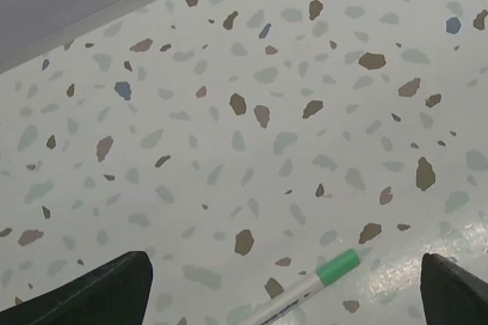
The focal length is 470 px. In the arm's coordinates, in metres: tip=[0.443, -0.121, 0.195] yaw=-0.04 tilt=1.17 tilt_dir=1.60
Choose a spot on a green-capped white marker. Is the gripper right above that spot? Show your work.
Green-capped white marker: at (340, 265)
Going straight down, the gripper lands at: (336, 305)
Error right in the image ≈ 0.004 m
Error up in the image ≈ 0.026 m
Image right, in the arm's axes = (cos(yaw), sin(yaw)) = (cos(-0.04), sin(-0.04)) = (0.999, -0.040)
Image up, in the arm's axes = (-sin(yaw), cos(yaw)) = (0.040, 0.999)
Move = error right × image right + error up × image up = 0.004 × (0.999, -0.040) + 0.026 × (0.040, 0.999) = (0.005, 0.026) m
New position = tip + move = (0.443, -0.121) + (0.005, 0.026) = (0.448, -0.095) m
Distance to move = √(0.005² + 0.026²) = 0.026 m
Lined up (within 0.02 m)? 0.026 ≥ 0.02, so no
